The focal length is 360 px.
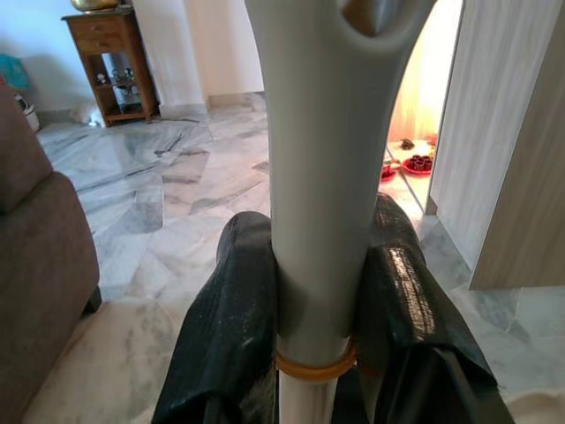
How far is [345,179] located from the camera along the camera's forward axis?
2.43 inches

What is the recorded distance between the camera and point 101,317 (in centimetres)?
102.3

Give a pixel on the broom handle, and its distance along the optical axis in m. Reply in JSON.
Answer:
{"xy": [315, 177], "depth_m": 0.061}

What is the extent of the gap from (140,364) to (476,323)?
0.86m

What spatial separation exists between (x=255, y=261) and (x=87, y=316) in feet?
3.79

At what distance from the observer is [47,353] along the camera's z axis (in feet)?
2.70

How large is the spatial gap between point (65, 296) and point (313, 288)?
0.98 m

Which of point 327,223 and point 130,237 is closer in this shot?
point 327,223

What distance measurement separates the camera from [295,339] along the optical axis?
0.08 m

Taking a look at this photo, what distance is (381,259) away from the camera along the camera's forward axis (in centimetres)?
7.2

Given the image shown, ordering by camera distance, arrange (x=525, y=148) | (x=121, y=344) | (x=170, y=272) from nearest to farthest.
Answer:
1. (x=525, y=148)
2. (x=121, y=344)
3. (x=170, y=272)

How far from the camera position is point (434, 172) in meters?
1.22

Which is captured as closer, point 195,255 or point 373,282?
point 373,282

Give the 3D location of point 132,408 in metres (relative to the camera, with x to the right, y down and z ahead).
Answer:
(-0.349, 0.449, 0.809)

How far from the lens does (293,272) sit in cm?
7.5

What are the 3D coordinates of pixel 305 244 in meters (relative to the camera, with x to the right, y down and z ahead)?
(0.004, 0.007, 0.071)

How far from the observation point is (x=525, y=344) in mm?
869

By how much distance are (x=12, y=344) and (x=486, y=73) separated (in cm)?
122.8
